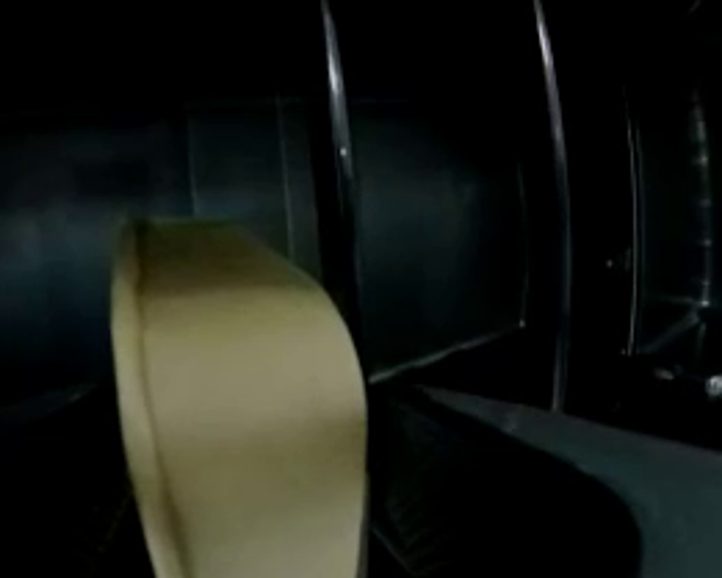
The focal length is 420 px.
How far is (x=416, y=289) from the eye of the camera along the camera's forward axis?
0.42 metres

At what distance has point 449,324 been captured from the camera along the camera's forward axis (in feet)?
1.52

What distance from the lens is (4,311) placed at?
0.759ft

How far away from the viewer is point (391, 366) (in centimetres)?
43.2

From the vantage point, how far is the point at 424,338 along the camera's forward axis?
0.45m

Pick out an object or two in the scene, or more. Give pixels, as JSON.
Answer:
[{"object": "container", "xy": [236, 430]}]

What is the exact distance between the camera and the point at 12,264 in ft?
0.74
